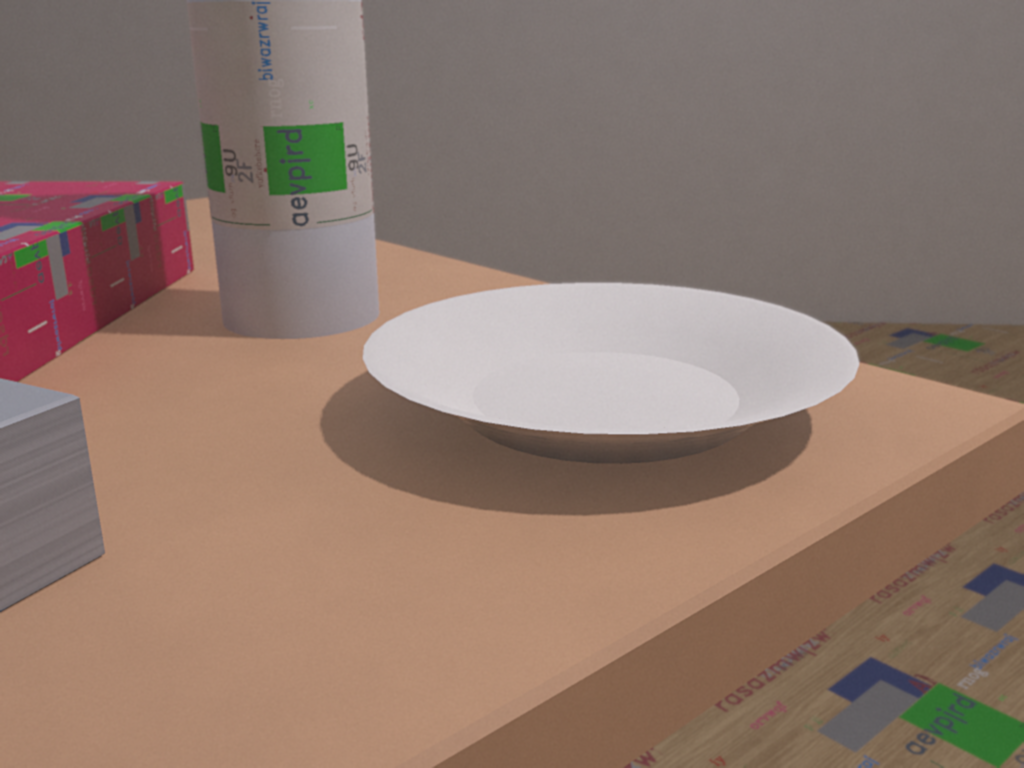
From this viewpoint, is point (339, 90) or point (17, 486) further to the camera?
point (339, 90)

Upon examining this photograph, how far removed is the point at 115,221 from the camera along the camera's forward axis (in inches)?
15.41

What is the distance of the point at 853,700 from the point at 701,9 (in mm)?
2045

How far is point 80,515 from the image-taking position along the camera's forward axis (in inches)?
8.33

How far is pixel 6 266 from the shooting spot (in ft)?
1.044

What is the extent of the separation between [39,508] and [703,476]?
5.96 inches

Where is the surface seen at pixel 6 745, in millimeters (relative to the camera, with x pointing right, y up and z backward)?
(-81, -58, -162)

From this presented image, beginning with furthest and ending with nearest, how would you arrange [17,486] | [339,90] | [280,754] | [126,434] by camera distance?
[339,90]
[126,434]
[17,486]
[280,754]

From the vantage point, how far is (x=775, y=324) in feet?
1.049

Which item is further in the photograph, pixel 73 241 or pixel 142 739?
pixel 73 241

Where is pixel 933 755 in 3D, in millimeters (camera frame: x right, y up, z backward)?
(524, -461, -1260)

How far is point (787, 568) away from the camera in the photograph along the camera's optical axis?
22.0cm

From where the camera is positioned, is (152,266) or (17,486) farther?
(152,266)

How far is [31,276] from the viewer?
33.3 centimetres

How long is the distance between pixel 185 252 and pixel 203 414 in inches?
7.27

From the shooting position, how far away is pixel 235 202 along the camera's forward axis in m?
0.355

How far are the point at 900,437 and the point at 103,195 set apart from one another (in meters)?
0.325

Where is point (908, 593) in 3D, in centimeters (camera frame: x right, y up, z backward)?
(63.1, -33.3, -161.3)

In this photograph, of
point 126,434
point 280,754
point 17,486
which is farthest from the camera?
point 126,434

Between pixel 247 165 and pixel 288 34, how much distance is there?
46 mm

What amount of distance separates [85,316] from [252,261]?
66mm

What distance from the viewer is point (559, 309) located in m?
0.349

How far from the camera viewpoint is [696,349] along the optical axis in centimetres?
32.8
